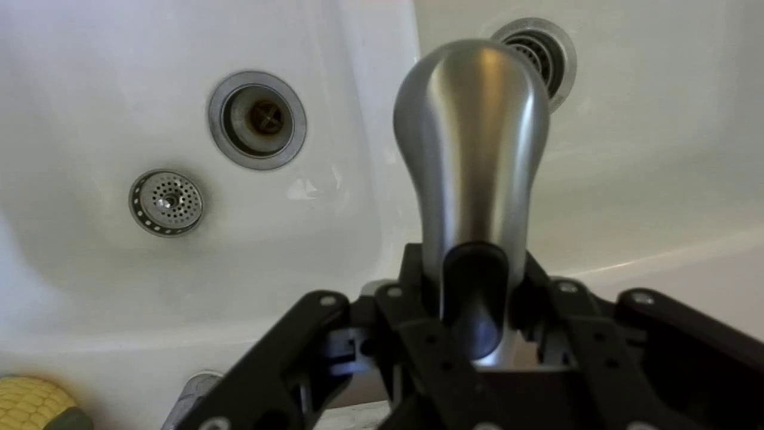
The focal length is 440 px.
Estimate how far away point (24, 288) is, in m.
0.418
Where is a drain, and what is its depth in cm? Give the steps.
Position in the image: (165, 196)
Edges: (129, 203), (202, 203)
Size in pixels = 202 - 129 = 73 px
Actual size: about 8.6 cm
Distance from the camera = focal length * actual size / size in pixels = 440 * 8.6 / 73 = 51.8 cm
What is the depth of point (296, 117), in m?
0.508
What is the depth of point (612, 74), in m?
0.493
